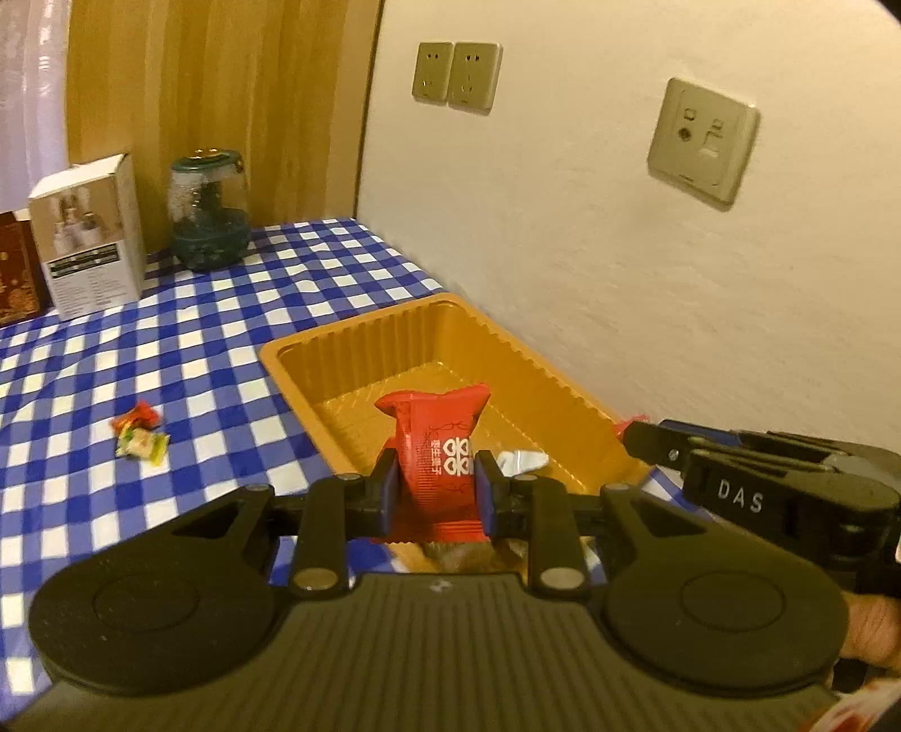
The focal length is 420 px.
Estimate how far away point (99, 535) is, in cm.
22.3
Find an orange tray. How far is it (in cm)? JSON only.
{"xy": [429, 344], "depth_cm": 43.9}
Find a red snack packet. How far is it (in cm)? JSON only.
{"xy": [436, 507], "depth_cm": 13.9}
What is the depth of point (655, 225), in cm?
31.8
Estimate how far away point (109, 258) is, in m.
0.404
